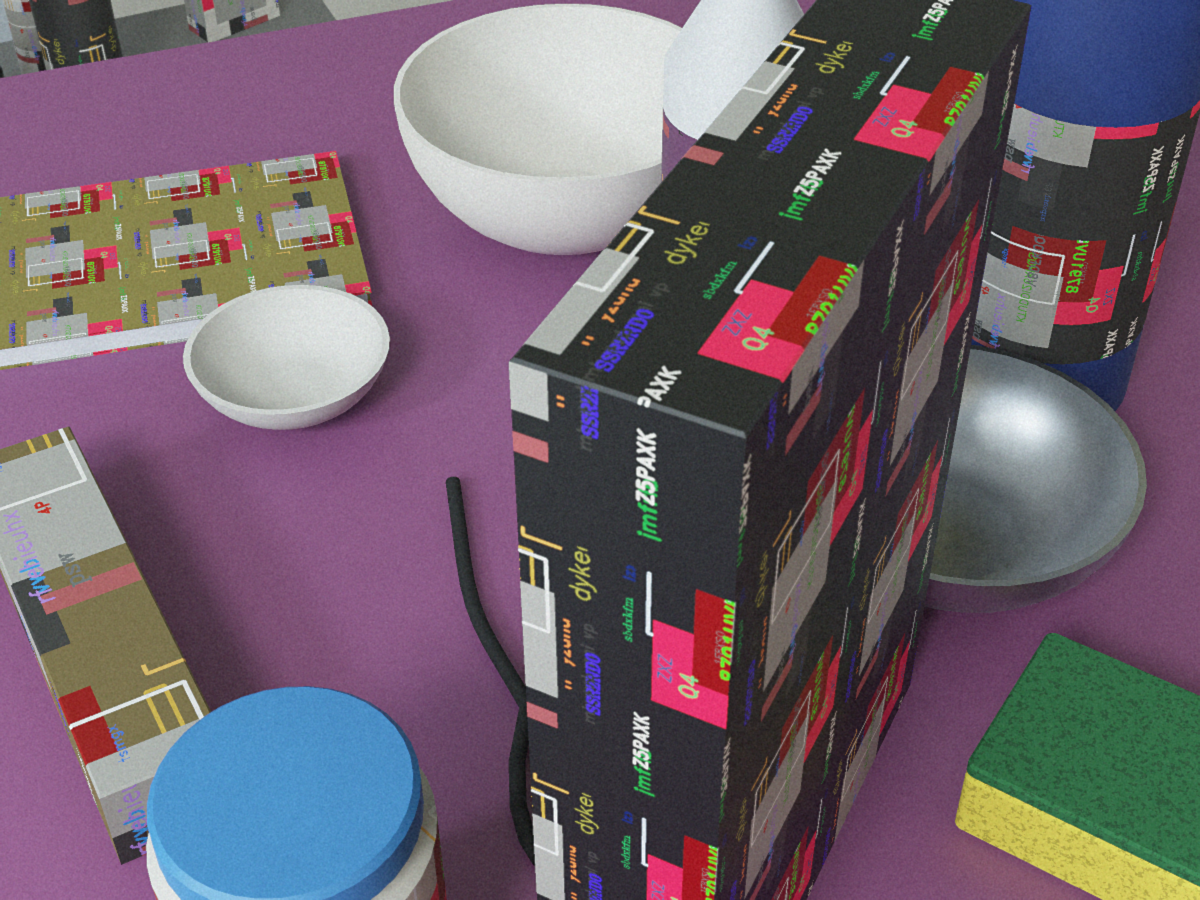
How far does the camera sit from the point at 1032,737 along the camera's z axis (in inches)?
23.19

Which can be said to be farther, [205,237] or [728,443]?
[205,237]

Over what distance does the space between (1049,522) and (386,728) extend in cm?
32.7

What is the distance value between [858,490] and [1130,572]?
28.6 centimetres

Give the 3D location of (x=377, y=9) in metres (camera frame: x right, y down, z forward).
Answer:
(-0.367, -0.726, 2.866)

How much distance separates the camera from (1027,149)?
67.0 cm

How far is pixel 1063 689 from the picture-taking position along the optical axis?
604 millimetres

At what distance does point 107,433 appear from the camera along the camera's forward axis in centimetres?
76.0

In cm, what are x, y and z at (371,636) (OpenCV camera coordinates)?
(-8.8, 7.2, 67.2)

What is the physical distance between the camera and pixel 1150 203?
0.681 m

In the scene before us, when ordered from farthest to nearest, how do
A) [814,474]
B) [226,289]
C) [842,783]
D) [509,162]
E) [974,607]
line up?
[509,162] > [226,289] > [974,607] > [842,783] > [814,474]

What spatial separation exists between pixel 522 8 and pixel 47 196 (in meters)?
0.258

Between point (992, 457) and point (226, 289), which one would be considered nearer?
point (992, 457)

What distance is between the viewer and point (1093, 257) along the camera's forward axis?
27.22 inches

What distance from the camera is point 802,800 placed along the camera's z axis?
518mm

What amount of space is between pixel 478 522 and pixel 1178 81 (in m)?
0.321

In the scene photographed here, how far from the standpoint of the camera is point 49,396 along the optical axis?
2.553 ft

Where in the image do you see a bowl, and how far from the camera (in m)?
(540, 121), 0.910 m
